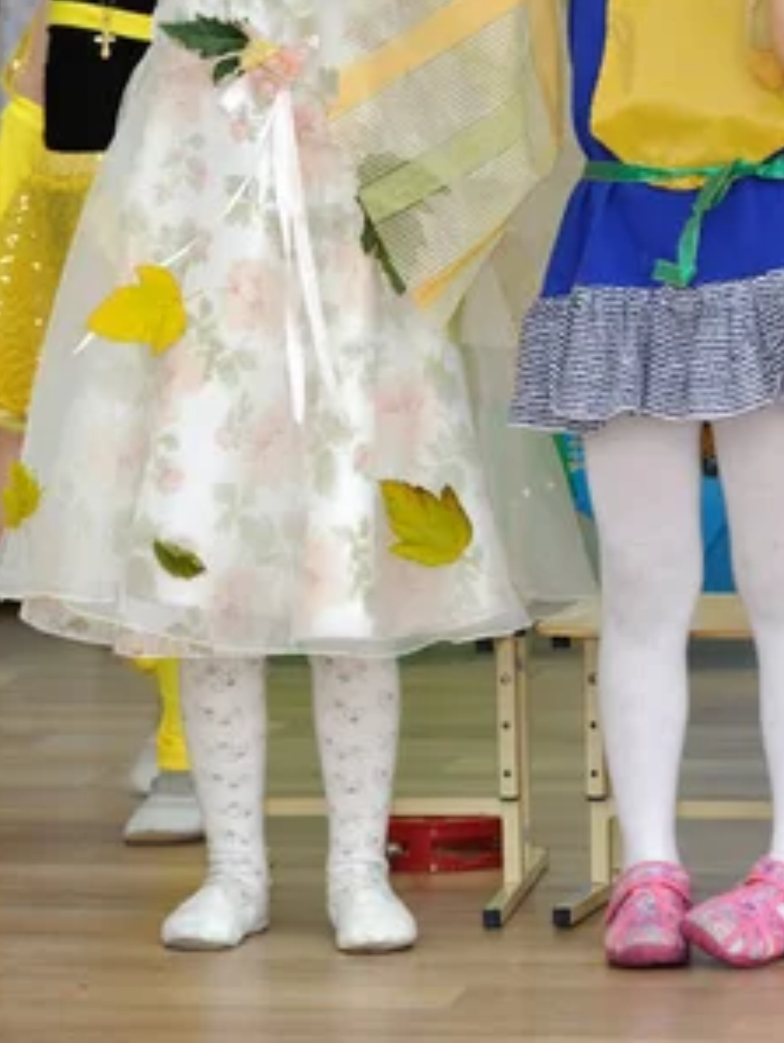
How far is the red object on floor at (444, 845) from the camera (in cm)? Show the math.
Endpoints: (388, 845), (501, 845)
Physical span ≈ 10.9 cm
Span in pixels = 501 - 388 = 113 px
Focal length ≈ 5270 px
Depth = focal length * physical span / span in pixels = 5270 * 10.9 / 113 = 508.3 cm
